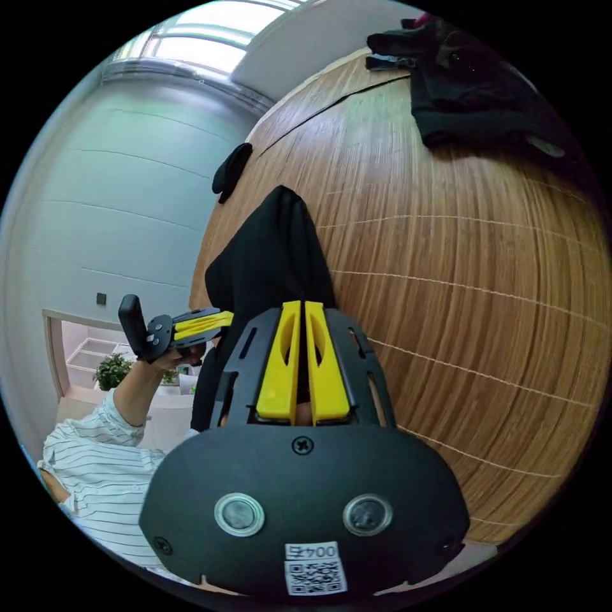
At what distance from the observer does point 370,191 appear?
21.5cm

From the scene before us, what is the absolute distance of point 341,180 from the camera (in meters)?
0.257

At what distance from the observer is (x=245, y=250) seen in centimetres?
26.6

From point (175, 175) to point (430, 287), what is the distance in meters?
2.233

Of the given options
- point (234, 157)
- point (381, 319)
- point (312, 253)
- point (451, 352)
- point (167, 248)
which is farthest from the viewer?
point (167, 248)

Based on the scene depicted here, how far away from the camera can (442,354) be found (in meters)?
0.134

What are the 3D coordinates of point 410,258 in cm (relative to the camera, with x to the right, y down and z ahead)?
(11.1, -5.7, 16.9)

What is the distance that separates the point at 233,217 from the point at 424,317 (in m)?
0.805

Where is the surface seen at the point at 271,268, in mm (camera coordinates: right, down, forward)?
(-48, -56, 229)

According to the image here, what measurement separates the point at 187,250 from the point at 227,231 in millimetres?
1231

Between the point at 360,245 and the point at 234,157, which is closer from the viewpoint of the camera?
the point at 360,245

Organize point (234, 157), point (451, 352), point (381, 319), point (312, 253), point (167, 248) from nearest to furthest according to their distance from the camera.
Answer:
point (451, 352) < point (381, 319) < point (312, 253) < point (234, 157) < point (167, 248)

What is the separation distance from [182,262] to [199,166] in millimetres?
1070

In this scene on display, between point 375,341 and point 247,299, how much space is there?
0.173m

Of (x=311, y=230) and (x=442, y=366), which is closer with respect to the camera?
(x=442, y=366)

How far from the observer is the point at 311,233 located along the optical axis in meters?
0.264

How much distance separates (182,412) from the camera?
60.27 inches

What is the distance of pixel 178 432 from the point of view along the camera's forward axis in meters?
1.409

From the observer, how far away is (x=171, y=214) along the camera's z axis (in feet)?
4.283

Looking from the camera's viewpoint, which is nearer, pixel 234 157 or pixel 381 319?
pixel 381 319

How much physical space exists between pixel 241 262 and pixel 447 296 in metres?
0.277

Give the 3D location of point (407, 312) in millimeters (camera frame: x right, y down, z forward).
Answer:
(102, 2, 165)

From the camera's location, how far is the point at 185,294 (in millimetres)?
1623
